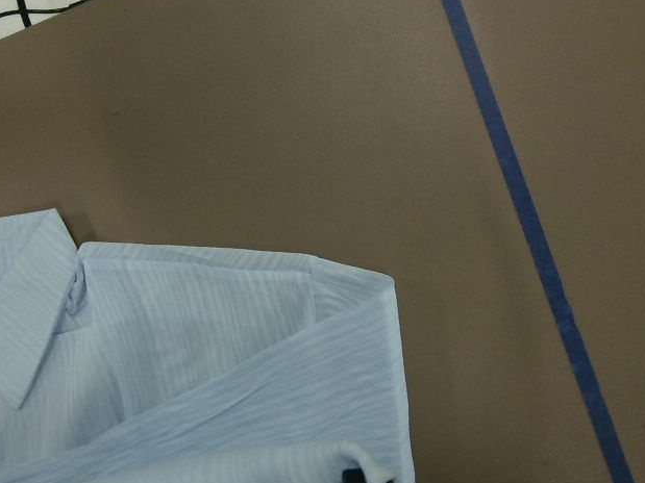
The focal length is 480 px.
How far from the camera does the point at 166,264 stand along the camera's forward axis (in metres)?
0.295

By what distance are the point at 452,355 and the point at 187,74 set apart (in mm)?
232

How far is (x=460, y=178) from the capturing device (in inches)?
10.71

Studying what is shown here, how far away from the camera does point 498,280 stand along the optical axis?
10.42 inches

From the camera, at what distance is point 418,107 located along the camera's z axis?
278 millimetres

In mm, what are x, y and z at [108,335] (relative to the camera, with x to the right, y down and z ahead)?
(-129, 57, 291)

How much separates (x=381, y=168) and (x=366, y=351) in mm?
104

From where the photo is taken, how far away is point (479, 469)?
0.850 feet

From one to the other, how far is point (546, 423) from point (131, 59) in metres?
0.326

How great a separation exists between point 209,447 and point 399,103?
227 mm

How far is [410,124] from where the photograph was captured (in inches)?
10.97

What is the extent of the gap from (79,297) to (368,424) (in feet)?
0.619

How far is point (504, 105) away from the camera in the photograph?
0.890 feet

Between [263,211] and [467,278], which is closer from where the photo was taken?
[467,278]

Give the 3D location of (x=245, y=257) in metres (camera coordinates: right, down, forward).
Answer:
(-0.046, 0.010, 0.286)

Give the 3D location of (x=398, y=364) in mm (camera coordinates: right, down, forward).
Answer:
(40, 65, 255)

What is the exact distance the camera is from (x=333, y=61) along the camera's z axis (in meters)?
0.288

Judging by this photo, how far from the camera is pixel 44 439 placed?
0.295 metres

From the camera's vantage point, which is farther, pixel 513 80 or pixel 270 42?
pixel 270 42

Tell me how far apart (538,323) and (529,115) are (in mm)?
116
